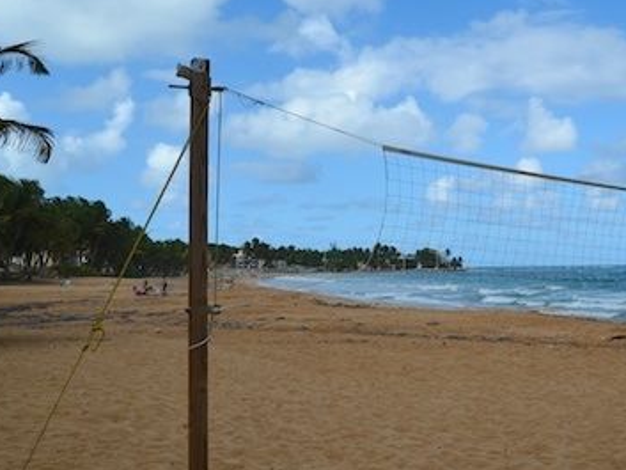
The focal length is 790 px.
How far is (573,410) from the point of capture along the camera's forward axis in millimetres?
6697

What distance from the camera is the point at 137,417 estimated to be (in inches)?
250

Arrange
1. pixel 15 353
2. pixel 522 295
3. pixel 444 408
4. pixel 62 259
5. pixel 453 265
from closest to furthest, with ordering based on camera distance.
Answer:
1. pixel 444 408
2. pixel 15 353
3. pixel 453 265
4. pixel 522 295
5. pixel 62 259

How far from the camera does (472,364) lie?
969 cm

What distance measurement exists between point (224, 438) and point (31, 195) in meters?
44.0

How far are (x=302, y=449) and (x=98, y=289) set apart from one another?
32992mm

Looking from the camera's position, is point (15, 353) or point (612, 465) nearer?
point (612, 465)

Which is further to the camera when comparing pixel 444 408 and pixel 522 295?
pixel 522 295

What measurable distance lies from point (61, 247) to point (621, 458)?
54.7 meters

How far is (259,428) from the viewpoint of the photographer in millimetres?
6082

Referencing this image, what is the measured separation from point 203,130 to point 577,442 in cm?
369

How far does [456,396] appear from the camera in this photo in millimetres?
7460

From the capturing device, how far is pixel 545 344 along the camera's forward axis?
1203 cm

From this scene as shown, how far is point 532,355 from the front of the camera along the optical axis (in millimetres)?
10613

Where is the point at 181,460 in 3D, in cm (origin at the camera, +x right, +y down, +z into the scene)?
(-83, 144, 512)

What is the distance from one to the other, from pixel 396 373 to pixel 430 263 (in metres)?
3.20

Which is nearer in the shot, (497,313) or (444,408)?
(444,408)

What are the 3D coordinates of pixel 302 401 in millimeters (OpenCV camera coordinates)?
(-89, 1518, 7183)

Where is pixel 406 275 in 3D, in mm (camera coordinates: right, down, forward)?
(9300, 4024, 76885)

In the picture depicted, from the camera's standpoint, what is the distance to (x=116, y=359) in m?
9.77

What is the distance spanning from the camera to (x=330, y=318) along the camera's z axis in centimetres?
1840

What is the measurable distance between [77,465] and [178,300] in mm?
21168

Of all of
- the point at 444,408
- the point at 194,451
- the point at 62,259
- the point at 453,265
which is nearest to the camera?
the point at 194,451
